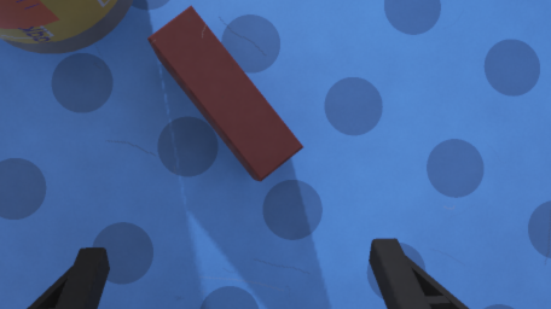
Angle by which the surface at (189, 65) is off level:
0 degrees
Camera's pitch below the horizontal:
83 degrees
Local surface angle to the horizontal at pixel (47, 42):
90 degrees
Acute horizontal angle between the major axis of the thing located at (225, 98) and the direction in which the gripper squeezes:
53 degrees
